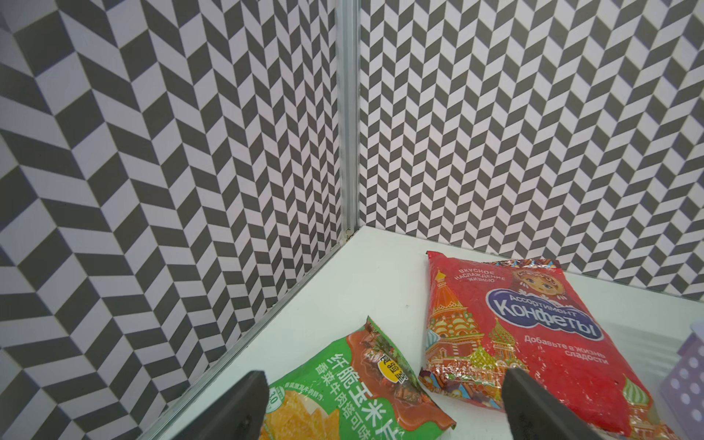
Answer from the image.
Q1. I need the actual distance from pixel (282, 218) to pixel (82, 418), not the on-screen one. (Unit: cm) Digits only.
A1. 26.1

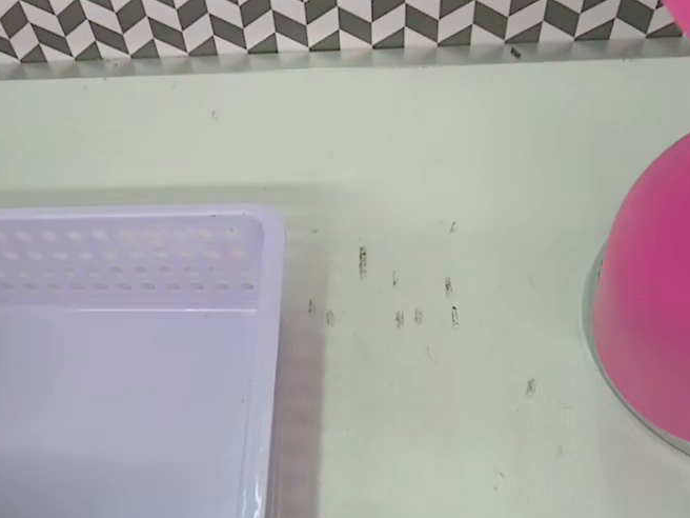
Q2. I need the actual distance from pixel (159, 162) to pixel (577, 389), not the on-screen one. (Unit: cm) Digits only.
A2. 28.6

